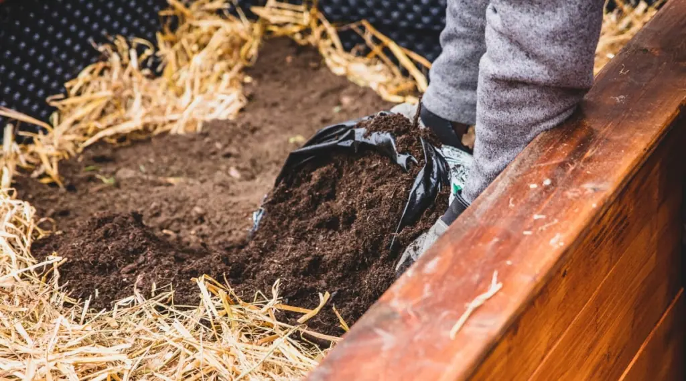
<question>What's the distance from my viewpoint to the torn plastic bag at column 384, row 146? Use a full sentence.</question>
<answer>The estimated depth of the torn plastic bag at column 384, row 146 from the camera is 1.35 metres.</answer>
